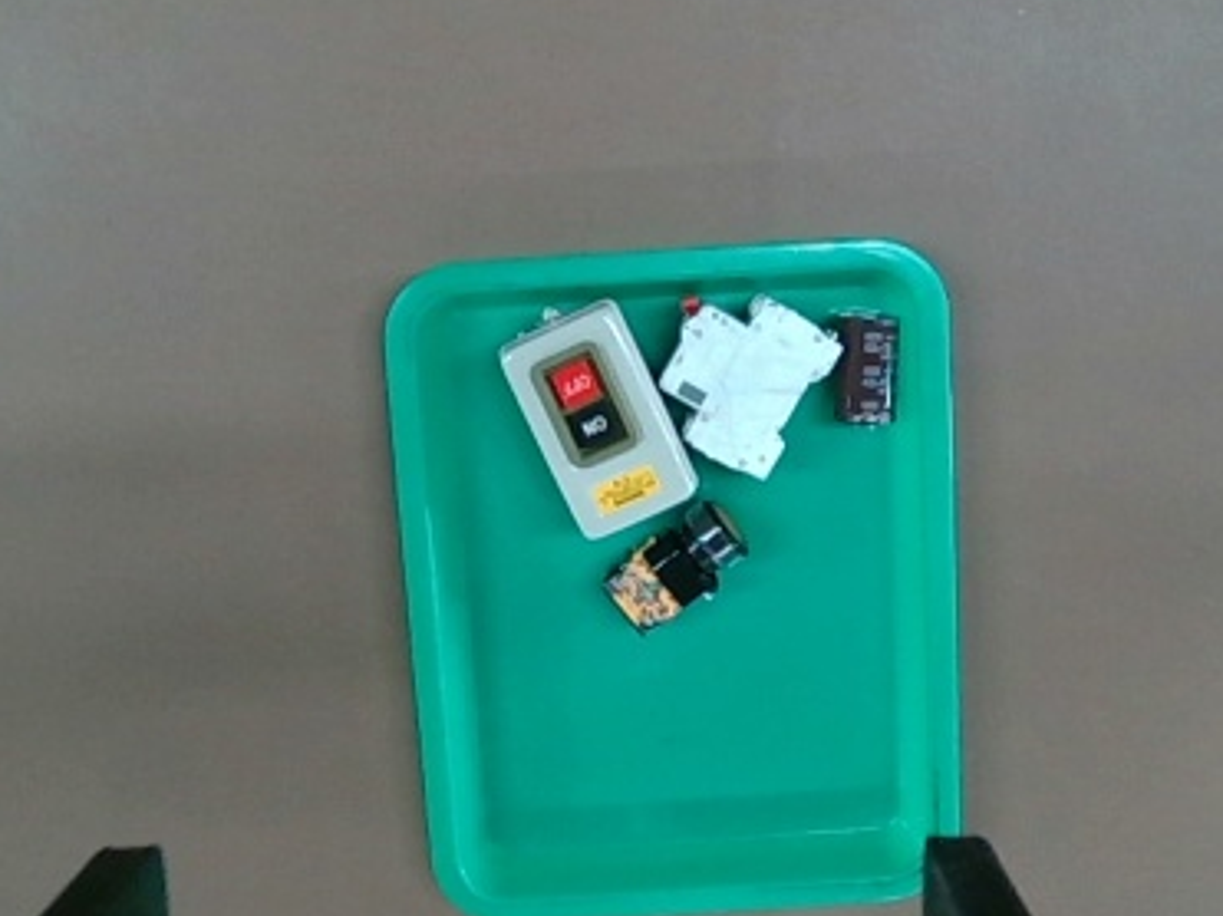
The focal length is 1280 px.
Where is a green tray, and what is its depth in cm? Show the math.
Location: (743, 756)
Opposite edges: (662, 250), (699, 911)
Size in pixels = sqrt((699 - 662)^2 + (911 - 250)^2) = 662 px
Physical size ≈ 33.1 cm
Depth = focal length * physical size / size in pixels = 1280 * 33.1 / 662 = 64.0 cm
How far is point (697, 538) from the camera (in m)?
0.611
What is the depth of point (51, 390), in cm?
62.3
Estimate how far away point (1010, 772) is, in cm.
66.0
